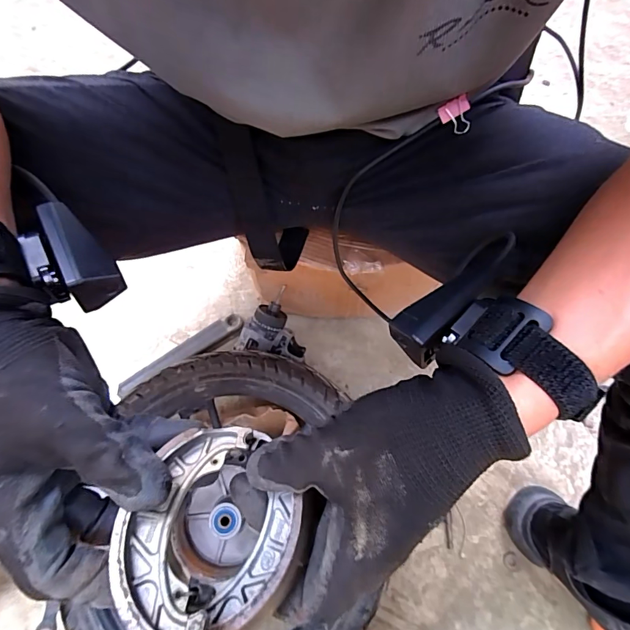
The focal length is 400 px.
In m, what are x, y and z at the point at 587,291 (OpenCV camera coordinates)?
(0.123, -0.011, 0.175)

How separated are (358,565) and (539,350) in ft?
0.397

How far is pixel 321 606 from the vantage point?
0.639 ft

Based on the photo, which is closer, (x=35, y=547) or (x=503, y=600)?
(x=35, y=547)

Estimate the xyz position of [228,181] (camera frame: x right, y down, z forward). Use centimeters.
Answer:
(-8.1, -12.7, 37.3)

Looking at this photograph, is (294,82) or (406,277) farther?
(406,277)

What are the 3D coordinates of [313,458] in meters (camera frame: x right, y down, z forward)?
(0.000, 0.065, 0.189)

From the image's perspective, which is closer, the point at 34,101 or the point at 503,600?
the point at 34,101

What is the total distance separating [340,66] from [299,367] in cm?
37.0

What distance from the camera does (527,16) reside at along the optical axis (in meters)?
0.198

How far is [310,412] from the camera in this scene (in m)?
0.505

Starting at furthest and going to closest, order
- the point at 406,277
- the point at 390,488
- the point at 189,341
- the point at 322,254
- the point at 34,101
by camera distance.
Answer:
1. the point at 189,341
2. the point at 406,277
3. the point at 322,254
4. the point at 34,101
5. the point at 390,488

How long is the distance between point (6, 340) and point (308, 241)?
0.366 metres

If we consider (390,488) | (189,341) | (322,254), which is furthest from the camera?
(189,341)

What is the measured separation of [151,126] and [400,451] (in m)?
0.327

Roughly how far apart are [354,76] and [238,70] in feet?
0.233

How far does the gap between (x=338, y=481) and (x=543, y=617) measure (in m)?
0.530

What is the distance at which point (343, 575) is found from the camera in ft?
0.606

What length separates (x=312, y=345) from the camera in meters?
0.657

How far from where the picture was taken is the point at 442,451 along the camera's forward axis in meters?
0.169

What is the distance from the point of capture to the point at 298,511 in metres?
0.213

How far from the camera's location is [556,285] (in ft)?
0.608

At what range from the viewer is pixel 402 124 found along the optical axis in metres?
0.312
